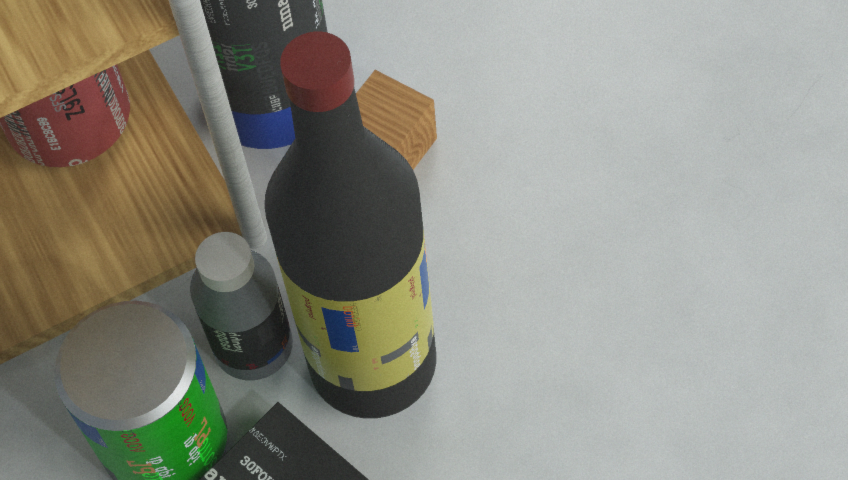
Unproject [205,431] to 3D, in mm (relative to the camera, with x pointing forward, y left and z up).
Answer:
(849, 119, -104)

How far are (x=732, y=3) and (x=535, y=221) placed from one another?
0.212 metres

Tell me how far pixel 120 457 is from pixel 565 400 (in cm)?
25.5

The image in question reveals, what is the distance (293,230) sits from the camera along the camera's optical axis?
0.736m

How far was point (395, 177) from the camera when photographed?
2.413 ft

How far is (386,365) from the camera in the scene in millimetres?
844

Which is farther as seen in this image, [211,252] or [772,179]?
[772,179]

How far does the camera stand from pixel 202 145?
98.5cm

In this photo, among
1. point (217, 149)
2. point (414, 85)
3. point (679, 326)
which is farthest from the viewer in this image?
point (414, 85)

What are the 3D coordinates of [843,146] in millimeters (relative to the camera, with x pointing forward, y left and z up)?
(976, -263, 59)

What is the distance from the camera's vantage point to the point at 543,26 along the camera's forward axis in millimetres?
1033

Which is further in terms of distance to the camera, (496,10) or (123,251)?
(496,10)

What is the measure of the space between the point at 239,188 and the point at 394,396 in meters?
0.150

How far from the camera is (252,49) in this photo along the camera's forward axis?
0.904 m

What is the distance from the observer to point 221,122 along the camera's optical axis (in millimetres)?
839

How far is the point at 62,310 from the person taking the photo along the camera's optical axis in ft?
3.059

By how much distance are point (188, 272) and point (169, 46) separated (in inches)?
6.83
